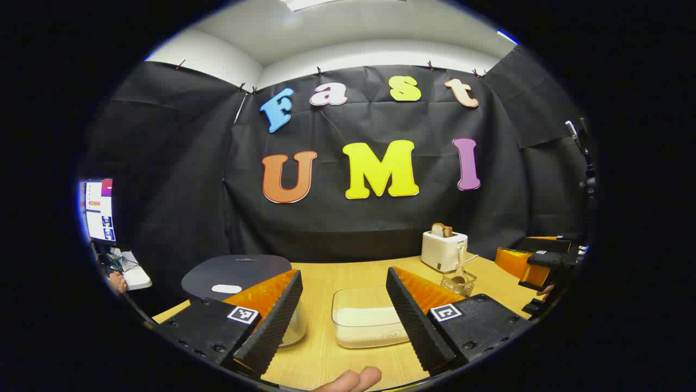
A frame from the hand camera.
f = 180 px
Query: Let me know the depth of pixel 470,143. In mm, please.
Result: 649 millimetres.
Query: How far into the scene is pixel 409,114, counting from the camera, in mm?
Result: 733 millimetres.
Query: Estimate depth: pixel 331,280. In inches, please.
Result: 22.9 inches.
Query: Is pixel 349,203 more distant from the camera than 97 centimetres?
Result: Nope.
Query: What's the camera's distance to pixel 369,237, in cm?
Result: 76.3 centimetres.
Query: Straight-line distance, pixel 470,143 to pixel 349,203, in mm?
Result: 687 millimetres.
